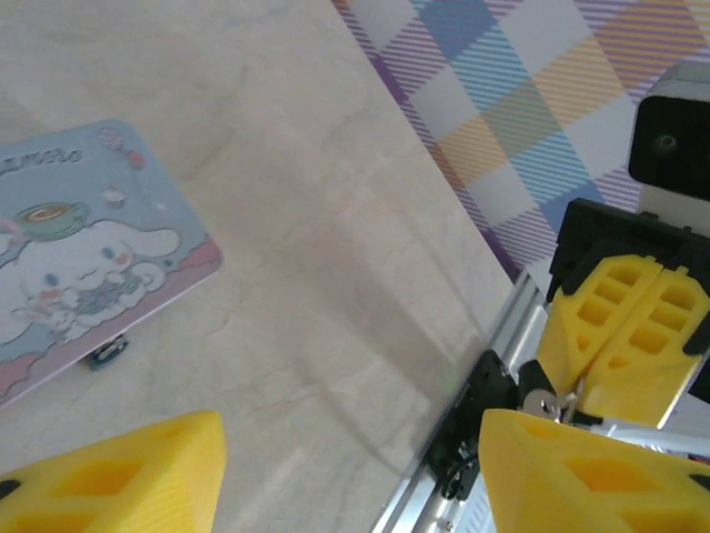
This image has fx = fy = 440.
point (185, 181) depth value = 16 inches
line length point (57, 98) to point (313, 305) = 11 inches
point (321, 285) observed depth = 18 inches
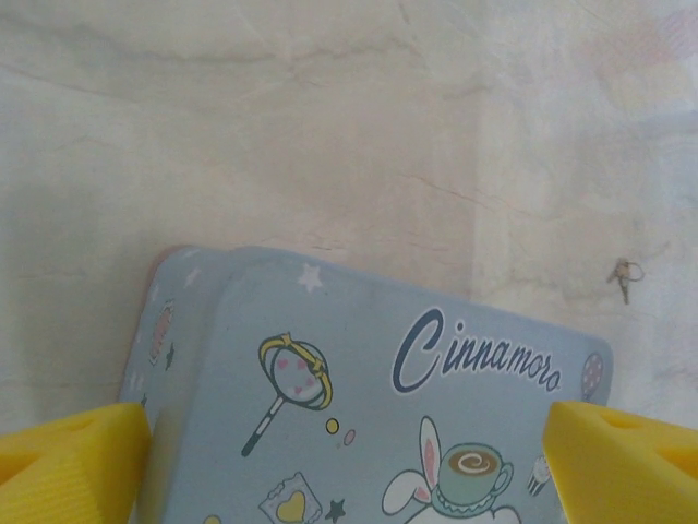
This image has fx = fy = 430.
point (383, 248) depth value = 8 inches
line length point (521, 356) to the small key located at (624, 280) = 11 inches
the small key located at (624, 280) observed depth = 14 inches
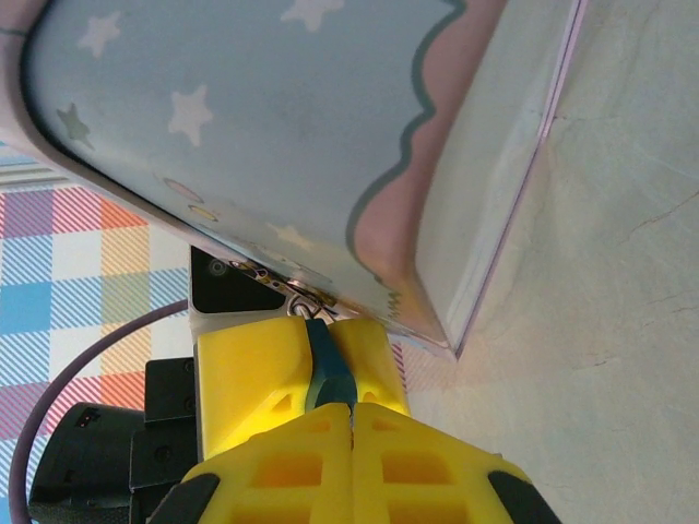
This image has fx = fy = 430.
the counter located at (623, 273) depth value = 6 inches
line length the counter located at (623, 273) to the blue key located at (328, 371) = 5 inches
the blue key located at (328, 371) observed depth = 4 inches
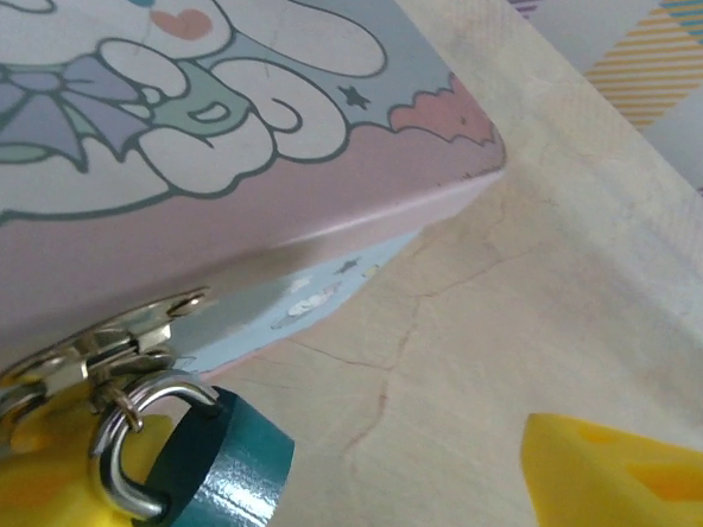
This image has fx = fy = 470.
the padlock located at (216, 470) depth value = 3 inches
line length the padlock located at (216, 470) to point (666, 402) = 9 inches
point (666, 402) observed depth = 9 inches
